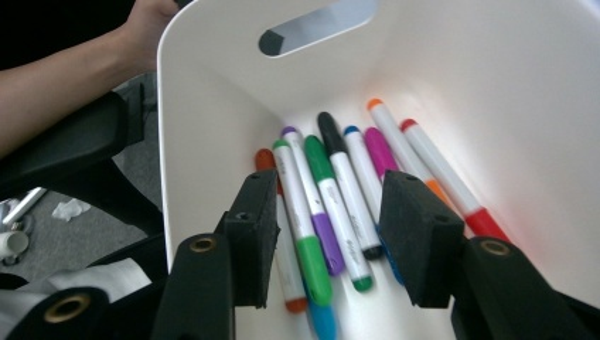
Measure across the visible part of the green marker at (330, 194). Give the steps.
Actual span ≈ 13.1 cm
Opposite edges: (309, 136), (366, 290)
Span in the image = √((366 − 309)² + (290 − 136)²) = 164 px
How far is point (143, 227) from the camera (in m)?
0.53
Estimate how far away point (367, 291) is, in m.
0.23
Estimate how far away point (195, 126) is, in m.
0.17
